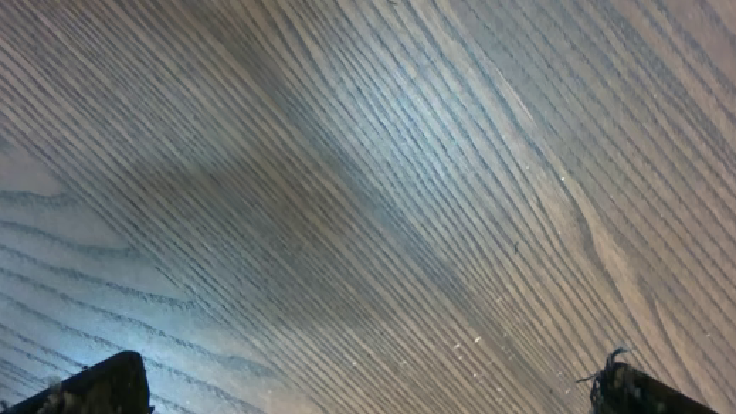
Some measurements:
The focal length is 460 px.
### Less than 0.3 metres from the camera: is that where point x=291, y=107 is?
yes

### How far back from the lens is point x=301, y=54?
~186 millimetres

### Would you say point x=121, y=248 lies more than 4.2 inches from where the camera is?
yes

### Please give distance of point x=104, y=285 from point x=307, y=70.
~122 millimetres

